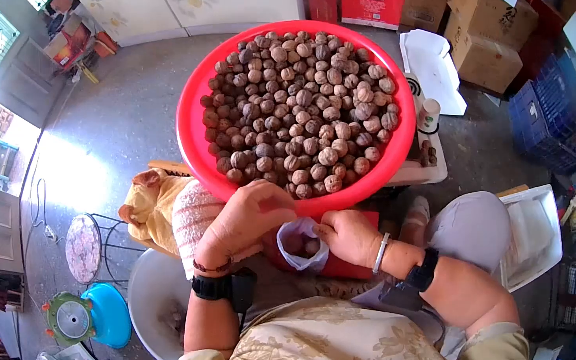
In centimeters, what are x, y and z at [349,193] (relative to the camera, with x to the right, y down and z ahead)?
(10.4, 2.2, 39.8)

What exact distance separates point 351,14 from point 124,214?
53.71 inches

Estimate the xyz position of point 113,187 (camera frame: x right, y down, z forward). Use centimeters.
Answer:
(-93.6, 3.9, 105.8)

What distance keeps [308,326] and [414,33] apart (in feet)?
4.632

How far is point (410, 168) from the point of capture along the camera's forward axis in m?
0.596

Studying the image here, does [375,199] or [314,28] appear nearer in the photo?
[314,28]

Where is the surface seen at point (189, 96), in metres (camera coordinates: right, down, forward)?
(-0.234, -0.201, 0.524)

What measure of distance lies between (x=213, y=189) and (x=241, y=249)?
127 mm

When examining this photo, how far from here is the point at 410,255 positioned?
292mm

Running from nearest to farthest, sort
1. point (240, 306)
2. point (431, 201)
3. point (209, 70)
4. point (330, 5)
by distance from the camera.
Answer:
point (240, 306)
point (209, 70)
point (431, 201)
point (330, 5)

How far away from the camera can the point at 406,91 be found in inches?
18.47

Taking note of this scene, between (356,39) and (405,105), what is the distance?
0.787ft

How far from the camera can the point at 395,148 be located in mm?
435

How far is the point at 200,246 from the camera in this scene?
0.320 m

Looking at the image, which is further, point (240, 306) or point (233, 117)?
point (233, 117)

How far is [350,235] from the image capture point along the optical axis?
329mm

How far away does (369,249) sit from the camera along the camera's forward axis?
1.017ft

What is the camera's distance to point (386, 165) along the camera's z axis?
0.423 meters

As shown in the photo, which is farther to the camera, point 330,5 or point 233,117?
point 330,5

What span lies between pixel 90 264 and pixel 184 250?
0.620 meters

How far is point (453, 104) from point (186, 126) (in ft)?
3.715

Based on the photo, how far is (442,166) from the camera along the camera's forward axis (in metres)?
0.574

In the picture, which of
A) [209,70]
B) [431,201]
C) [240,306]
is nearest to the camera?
[240,306]
